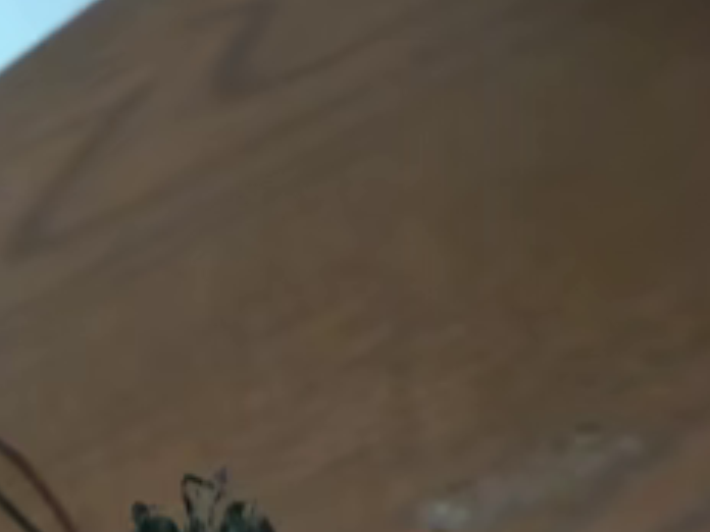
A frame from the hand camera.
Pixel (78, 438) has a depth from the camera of 45.0 cm.
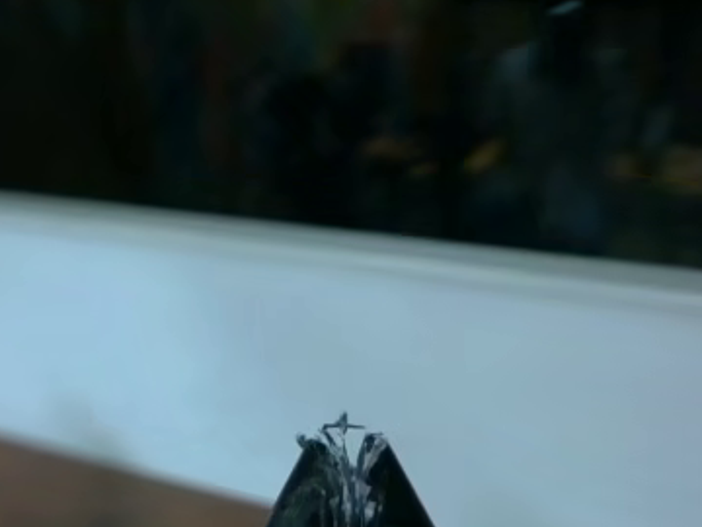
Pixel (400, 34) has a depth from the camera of 66.3 cm.
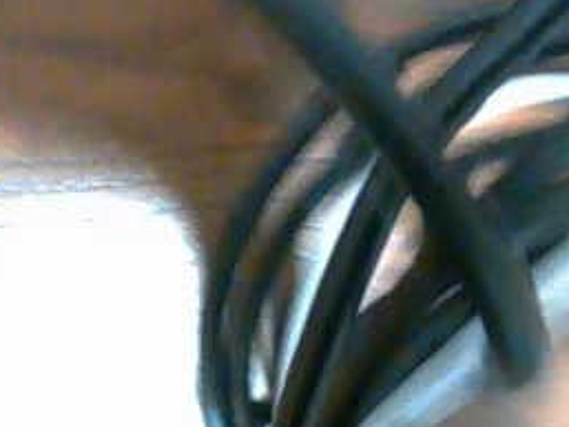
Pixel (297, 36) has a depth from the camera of 12.1 cm.
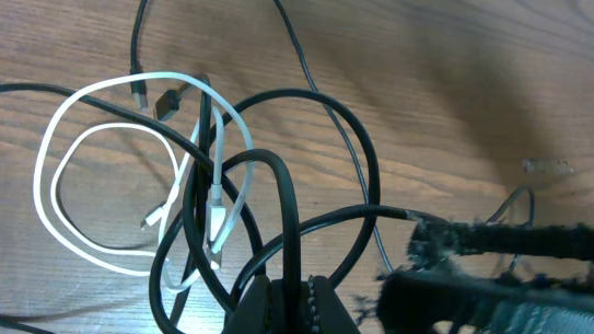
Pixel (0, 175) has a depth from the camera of 28.3 cm.
